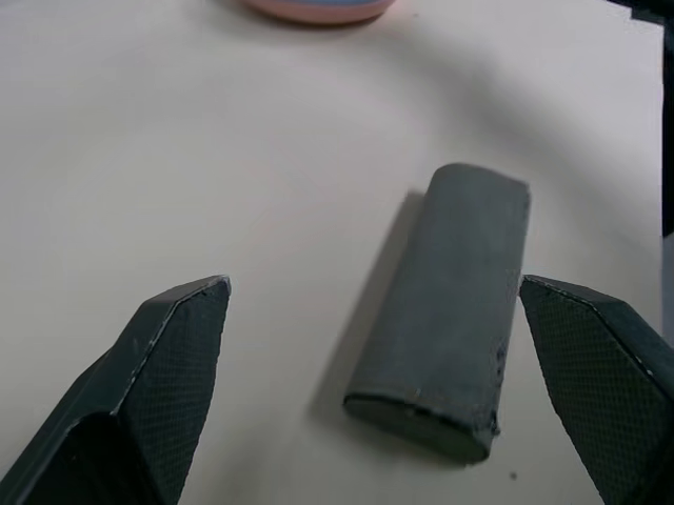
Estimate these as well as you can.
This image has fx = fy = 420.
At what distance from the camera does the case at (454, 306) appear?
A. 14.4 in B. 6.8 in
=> B
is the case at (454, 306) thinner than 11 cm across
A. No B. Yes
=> B
